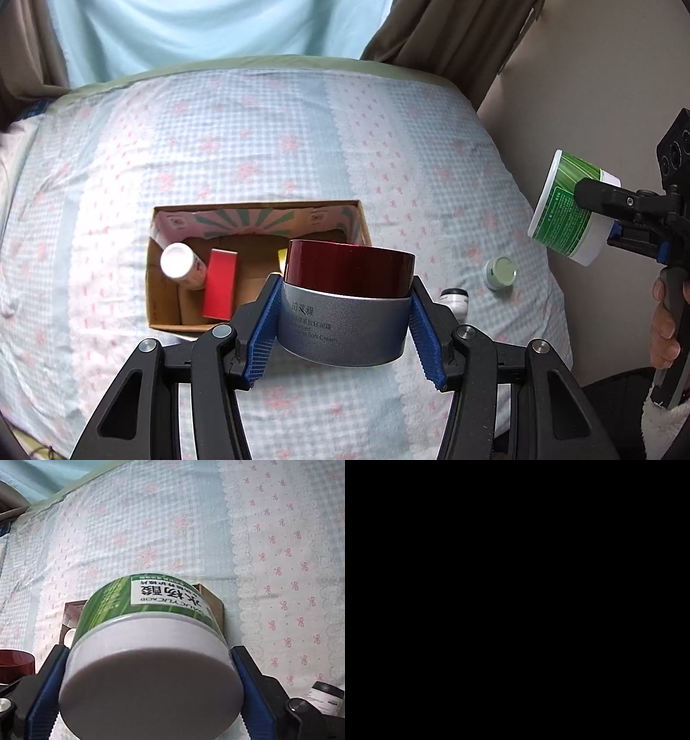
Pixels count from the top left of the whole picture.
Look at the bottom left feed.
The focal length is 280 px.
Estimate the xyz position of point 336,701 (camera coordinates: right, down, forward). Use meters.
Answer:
(0.226, 0.140, 0.307)

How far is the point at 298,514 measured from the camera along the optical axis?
44.8 centimetres

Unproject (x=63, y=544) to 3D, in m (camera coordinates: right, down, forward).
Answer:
(-0.346, -0.175, 0.807)

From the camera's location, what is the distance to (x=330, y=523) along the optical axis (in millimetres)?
410

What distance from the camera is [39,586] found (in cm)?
81.1

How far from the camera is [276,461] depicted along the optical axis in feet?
1.625

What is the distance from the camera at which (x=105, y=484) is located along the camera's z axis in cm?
77.4

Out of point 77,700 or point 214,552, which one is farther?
point 214,552

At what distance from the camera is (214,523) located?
0.539m

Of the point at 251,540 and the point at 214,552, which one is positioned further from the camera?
the point at 214,552

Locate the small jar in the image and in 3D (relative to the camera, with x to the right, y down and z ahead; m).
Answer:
(327, 696), at (0.213, 0.134, 0.312)

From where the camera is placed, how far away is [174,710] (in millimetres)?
92

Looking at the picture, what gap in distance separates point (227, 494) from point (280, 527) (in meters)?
0.145

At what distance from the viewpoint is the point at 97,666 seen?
7.8cm

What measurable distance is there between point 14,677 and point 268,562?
0.421 meters

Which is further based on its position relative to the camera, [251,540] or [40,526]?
[40,526]

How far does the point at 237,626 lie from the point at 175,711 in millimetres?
387

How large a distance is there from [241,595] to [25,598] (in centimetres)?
71.8
